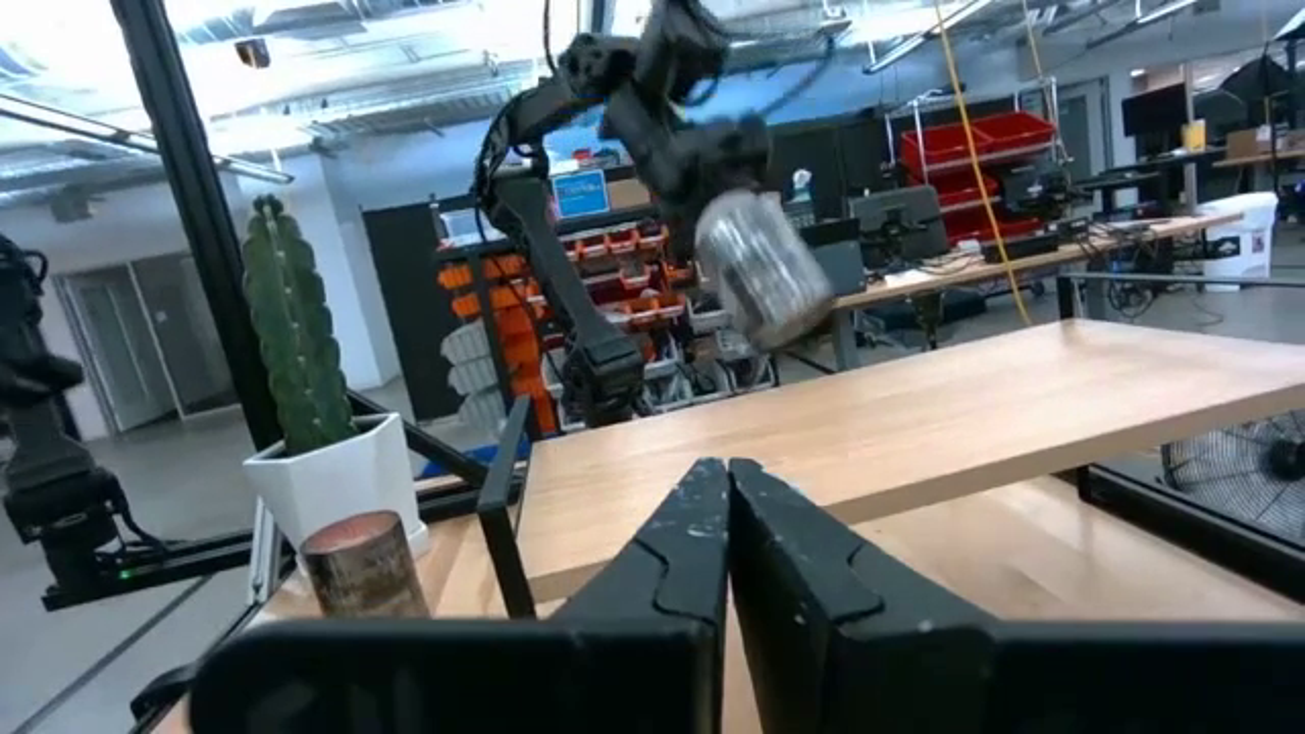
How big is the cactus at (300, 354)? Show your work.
Physical size ~ 23.7 cm
Edges: (261, 196), (323, 445)
Size in pixels = sqrt((323 - 261)**2 + (445 - 196)**2) = 257 px
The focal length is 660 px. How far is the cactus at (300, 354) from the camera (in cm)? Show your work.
Depth = focal length * physical size / size in pixels = 660 * 23.7 / 257 = 60.9 cm
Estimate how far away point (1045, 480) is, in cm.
56.0
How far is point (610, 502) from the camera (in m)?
0.316
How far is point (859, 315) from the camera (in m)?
3.203
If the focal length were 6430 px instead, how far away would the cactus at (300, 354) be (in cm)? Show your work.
Depth = focal length * physical size / size in pixels = 6430 * 23.7 / 257 = 593.0 cm
